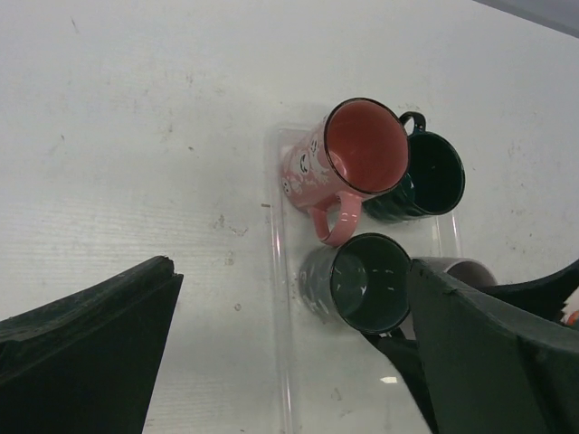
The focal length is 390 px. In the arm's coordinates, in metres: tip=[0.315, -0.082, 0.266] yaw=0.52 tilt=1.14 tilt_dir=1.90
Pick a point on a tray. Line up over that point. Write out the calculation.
Tray: pixel (346, 395)
Spot straight below the gripper: (197, 290)
Offset right in the image ≈ 0.163 m
Offset up in the image ≈ -0.107 m
Image right, in the arm's axes = (cos(yaw), sin(yaw)) = (cos(0.52), sin(0.52)) = (0.868, 0.497)
Image up, in the arm's axes = (-sin(yaw), cos(yaw)) = (-0.497, 0.868)
Move = offset right × image right + offset up × image up = 0.163 × (0.868, 0.497) + (-0.107) × (-0.497, 0.868) = (0.195, -0.012) m
New position = tip + move = (0.315, -0.082) + (0.195, -0.012) = (0.510, -0.094) m
Distance to move = √(0.195² + (-0.012)²) = 0.195 m
Lined up before the move (within 0.02 m)? 0.195 ≥ 0.02, so no
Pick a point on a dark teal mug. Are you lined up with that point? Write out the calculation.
Dark teal mug: pixel (425, 196)
Spot straight below the gripper: (197, 290)
Offset right in the image ≈ 0.243 m
Offset up in the image ≈ 0.111 m
Image right, in the arm's axes = (cos(yaw), sin(yaw)) = (cos(0.52), sin(0.52)) = (0.868, 0.497)
Image up, in the arm's axes = (-sin(yaw), cos(yaw)) = (-0.497, 0.868)
Move = offset right × image right + offset up × image up = 0.243 × (0.868, 0.497) + 0.111 × (-0.497, 0.868) = (0.156, 0.217) m
New position = tip + move = (0.315, -0.082) + (0.156, 0.217) = (0.471, 0.135) m
Distance to move = √(0.156² + 0.217²) = 0.267 m
Lined up (within 0.02 m)? 0.267 ≥ 0.02, so no
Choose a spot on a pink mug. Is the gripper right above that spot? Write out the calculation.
Pink mug: pixel (351, 166)
Spot straight below the gripper: (197, 290)
Offset right in the image ≈ 0.152 m
Offset up in the image ≈ 0.137 m
Image right, in the arm's axes = (cos(yaw), sin(yaw)) = (cos(0.52), sin(0.52)) = (0.868, 0.497)
Image up, in the arm's axes = (-sin(yaw), cos(yaw)) = (-0.497, 0.868)
Move = offset right × image right + offset up × image up = 0.152 × (0.868, 0.497) + 0.137 × (-0.497, 0.868) = (0.064, 0.194) m
New position = tip + move = (0.315, -0.082) + (0.064, 0.194) = (0.379, 0.112) m
Distance to move = √(0.064² + 0.194²) = 0.204 m
Lined up (within 0.02 m)? 0.204 ≥ 0.02, so no
